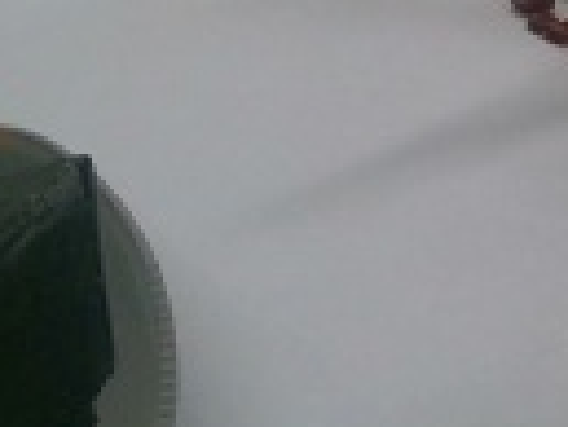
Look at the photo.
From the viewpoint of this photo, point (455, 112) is 11.0 inches away.
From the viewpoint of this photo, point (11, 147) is 9.3 inches away.
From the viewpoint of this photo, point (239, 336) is 8.4 inches away.
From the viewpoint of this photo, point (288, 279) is 8.9 inches away.
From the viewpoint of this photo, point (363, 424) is 7.8 inches away.
